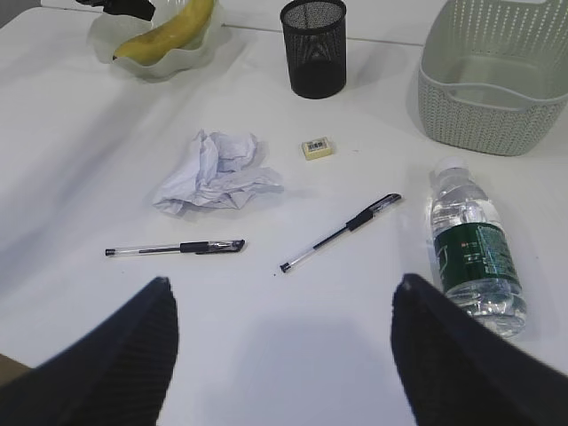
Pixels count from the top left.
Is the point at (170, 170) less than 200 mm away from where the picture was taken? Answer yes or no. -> no
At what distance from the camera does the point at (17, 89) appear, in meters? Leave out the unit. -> 0.718
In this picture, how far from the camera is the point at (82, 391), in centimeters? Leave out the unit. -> 6.8
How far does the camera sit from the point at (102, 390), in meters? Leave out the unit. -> 0.074
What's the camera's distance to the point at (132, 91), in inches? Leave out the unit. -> 26.3
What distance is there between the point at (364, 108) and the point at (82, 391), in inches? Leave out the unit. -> 21.4
